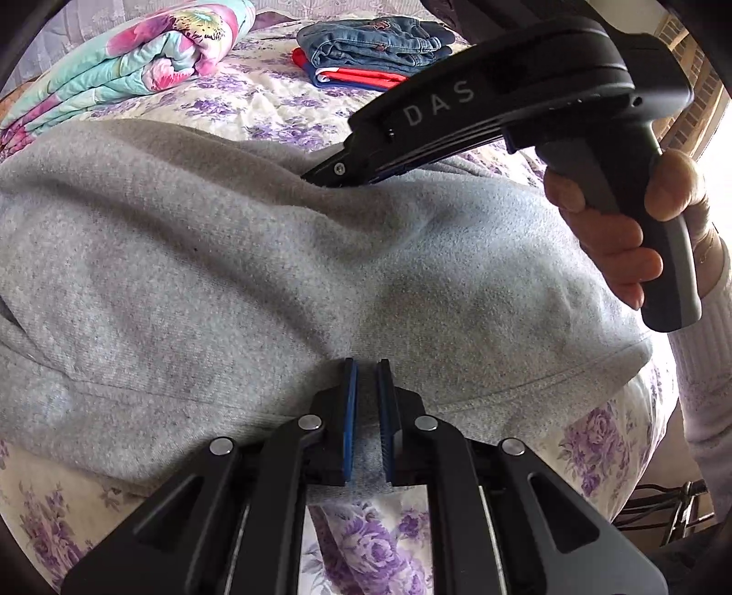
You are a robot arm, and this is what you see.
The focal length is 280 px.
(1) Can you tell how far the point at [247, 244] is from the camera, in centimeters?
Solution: 10.4cm, roughly.
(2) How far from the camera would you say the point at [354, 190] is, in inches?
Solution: Estimated at 5.1in.
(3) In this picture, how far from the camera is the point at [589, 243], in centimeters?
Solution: Around 9.1cm.
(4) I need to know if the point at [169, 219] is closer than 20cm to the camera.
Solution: Yep
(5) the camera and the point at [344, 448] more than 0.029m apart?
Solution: Yep
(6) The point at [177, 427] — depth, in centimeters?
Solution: Roughly 7.5cm.
